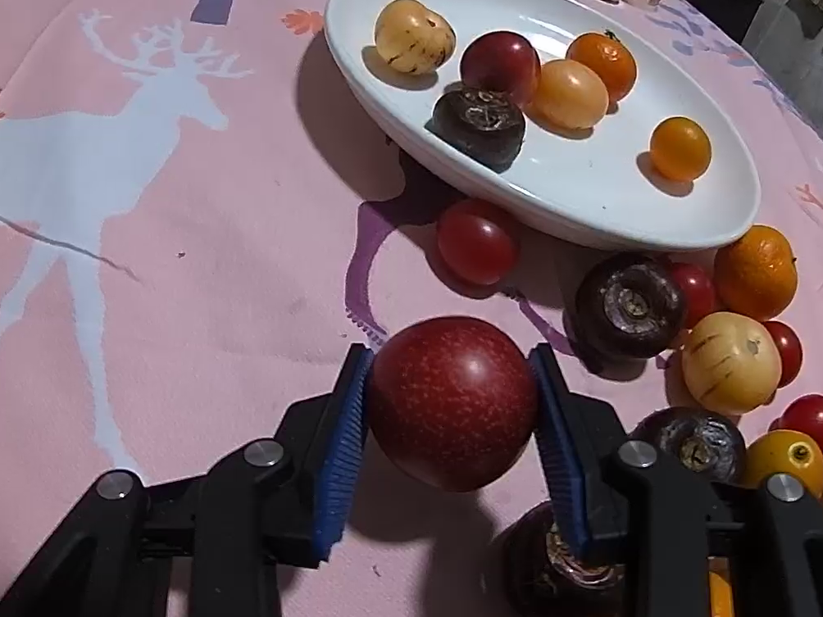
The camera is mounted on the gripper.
(1) How wide do my fingers need to spread to hold the round dark red plum at pixel (453, 402)?
Solution: 0.035m
(2) Guess how far the round dark red plum at pixel (453, 402) is from the lens.
Solution: 0.093m
